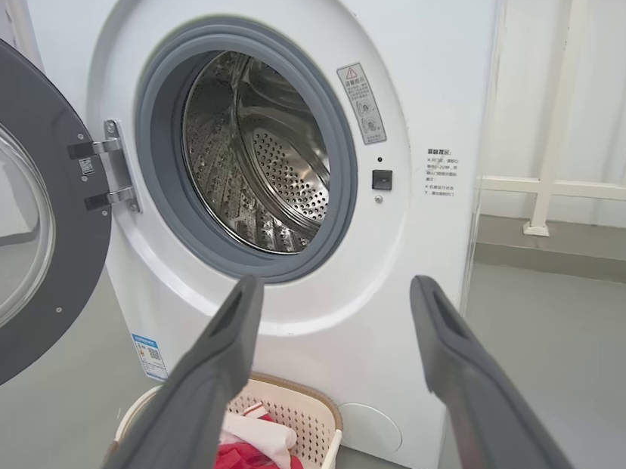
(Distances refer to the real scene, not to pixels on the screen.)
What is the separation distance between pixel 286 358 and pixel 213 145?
0.494m

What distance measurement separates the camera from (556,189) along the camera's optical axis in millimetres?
1118

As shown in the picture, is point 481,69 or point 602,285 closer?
point 481,69

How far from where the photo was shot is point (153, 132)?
1.753 feet

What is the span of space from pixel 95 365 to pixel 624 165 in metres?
1.538

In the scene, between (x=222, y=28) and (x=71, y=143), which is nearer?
(x=222, y=28)

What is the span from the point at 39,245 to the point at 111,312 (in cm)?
65.0

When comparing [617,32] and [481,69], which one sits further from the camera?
[617,32]

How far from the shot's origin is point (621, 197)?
1.055 meters

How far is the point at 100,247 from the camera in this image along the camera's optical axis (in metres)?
0.553

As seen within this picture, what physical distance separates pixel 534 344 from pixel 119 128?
0.911 m

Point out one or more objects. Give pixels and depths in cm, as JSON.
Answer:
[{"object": "white railing", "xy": [559, 105], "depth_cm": 101.8}]

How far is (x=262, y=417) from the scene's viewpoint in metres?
0.571

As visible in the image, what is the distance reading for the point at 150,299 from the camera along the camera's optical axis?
64.5 cm

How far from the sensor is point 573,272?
1.052m

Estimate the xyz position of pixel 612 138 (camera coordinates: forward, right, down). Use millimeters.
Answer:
(1081, 891, -288)

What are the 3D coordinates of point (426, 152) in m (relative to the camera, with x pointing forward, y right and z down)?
(0.361, 0.109, -0.079)

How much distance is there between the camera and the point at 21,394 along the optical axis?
0.779m
